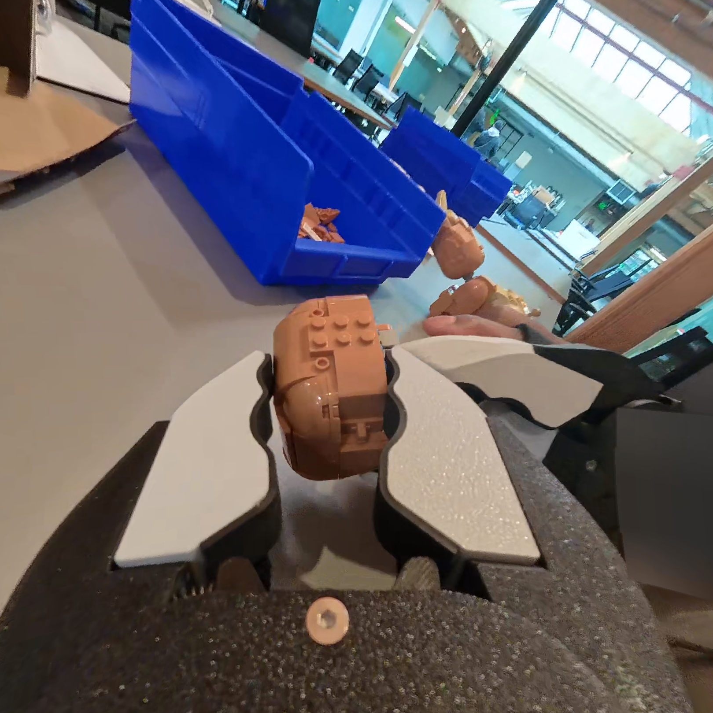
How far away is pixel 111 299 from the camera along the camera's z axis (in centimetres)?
19.6

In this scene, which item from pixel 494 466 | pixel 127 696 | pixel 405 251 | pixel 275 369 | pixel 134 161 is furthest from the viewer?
pixel 405 251

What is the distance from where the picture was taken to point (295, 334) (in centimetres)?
12.5

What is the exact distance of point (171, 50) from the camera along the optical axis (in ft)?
0.975

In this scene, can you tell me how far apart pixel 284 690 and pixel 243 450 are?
47mm

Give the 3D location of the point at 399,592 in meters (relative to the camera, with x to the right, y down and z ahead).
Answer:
(0.006, 0.035, 0.051)

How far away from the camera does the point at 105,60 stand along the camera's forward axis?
0.423m

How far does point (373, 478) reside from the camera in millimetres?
220

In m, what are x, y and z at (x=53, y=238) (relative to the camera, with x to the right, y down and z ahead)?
(-0.180, -0.069, 0.202)

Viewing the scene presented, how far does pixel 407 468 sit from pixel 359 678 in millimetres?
41

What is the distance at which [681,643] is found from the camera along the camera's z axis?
200 mm

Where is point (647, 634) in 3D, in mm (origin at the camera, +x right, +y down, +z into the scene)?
(42, 41, 52)

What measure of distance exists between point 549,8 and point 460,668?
1810mm

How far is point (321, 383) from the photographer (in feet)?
0.377

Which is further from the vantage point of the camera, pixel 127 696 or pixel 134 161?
pixel 134 161

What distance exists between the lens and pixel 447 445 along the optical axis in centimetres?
8.5

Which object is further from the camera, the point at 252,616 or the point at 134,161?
the point at 134,161

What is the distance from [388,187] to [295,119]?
17.5 cm

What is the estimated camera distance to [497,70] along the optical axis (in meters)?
1.383

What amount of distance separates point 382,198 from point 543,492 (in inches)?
16.31

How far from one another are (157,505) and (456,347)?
0.120 m

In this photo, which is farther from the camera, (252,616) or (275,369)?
(275,369)

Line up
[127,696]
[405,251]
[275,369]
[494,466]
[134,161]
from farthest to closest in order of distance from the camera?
[405,251] → [134,161] → [275,369] → [494,466] → [127,696]
